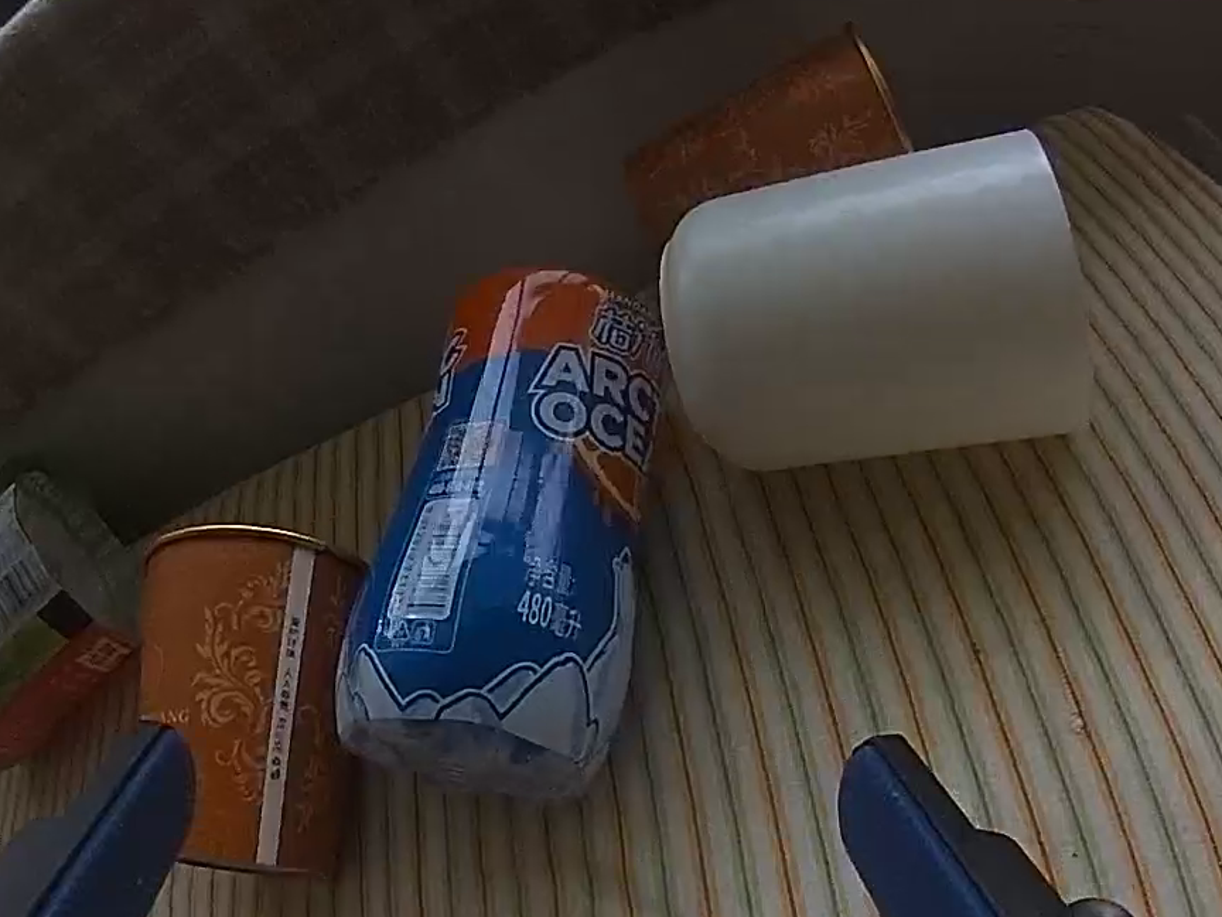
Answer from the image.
Question: In the horizontal range covered by the blue can at 488,650 and the orange cup at 245,612, is the blue can at 488,650 at the left or right end?
1: right 2: left
Answer: 1

Question: If the orange cup at 245,612 were spun around to face directly away from the blue can at 488,650, which side of the picture would it be facing, left or right?
1: right 2: left
Answer: 2

